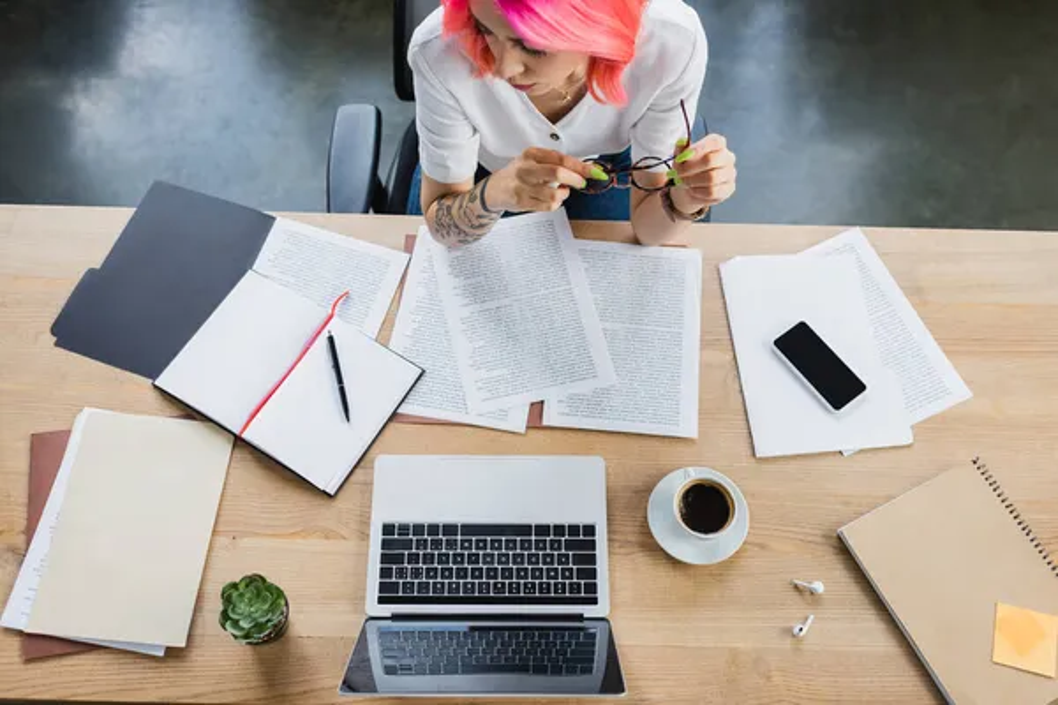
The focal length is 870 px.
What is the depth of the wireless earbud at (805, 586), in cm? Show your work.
Opposite edges: (791, 585), (824, 587)
Real span ≈ 4.0 cm
Span in the image = √((824 - 791)² + (587 - 585)²) = 33 px
Distance from the camera = focal length · real span / span in the image = 870 · 4.0 / 33 = 105.5 cm
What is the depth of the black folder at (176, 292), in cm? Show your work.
Opposite edges: (222, 199), (98, 361)
Real span ≈ 28.0 cm
Span in the image = √((222 - 98)² + (361 - 199)²) = 204 px
Distance from the camera = focal length · real span / span in the image = 870 · 28.0 / 204 = 119.4 cm
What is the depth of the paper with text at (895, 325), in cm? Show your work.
Opposite edges: (828, 238), (945, 410)
Real span ≈ 28.1 cm
Span in the image = √((945 - 828)² + (410 - 238)²) = 208 px
Distance from the camera = focal length · real span / span in the image = 870 · 28.1 / 208 = 117.5 cm
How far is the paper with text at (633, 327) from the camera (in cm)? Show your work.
Opposite edges: (621, 243), (621, 432)
Real span ≈ 25.5 cm
Span in the image = 432 - 243 = 189 px
Distance from the camera = focal length · real span / span in the image = 870 · 25.5 / 189 = 117.4 cm
